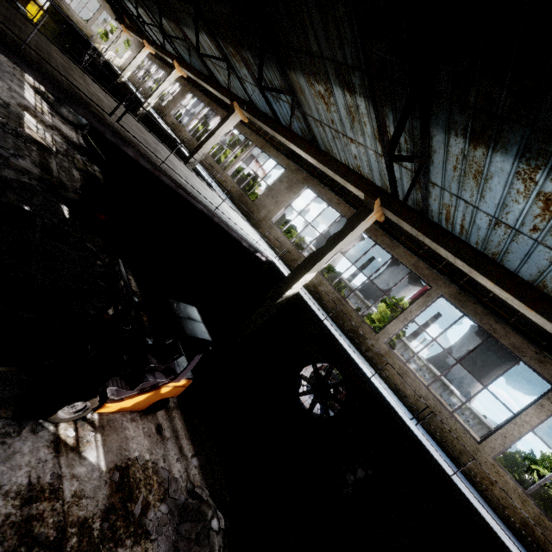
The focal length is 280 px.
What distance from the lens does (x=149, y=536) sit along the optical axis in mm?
4590

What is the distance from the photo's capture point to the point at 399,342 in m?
49.3

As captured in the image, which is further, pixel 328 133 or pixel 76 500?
pixel 328 133

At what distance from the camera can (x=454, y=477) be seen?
647 centimetres

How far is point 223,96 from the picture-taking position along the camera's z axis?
50.3 ft

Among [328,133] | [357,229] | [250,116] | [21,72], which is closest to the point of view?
[357,229]

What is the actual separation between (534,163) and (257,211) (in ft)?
38.2

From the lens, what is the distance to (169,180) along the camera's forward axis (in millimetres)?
6488

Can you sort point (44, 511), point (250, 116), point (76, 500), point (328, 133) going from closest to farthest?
point (44, 511) → point (76, 500) → point (328, 133) → point (250, 116)

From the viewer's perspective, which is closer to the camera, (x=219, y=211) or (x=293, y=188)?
(x=219, y=211)

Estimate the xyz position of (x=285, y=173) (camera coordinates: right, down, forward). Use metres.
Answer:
(0.55, -5.67, 15.30)

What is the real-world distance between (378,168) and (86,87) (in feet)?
31.6

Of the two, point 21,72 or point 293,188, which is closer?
point 293,188

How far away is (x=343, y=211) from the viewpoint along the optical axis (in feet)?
41.7

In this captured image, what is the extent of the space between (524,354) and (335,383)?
5783 mm

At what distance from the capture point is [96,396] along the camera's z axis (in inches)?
191

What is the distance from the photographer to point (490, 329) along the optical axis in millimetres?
8672

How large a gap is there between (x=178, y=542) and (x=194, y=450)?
1844 millimetres

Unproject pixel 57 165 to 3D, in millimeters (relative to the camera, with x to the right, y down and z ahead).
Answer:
(-9389, -4759, 11852)

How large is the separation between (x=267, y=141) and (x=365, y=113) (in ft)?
29.8

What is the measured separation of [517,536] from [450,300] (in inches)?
246

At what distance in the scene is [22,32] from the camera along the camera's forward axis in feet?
16.8

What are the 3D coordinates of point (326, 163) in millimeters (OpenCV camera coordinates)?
(1855, -4139, 10148)
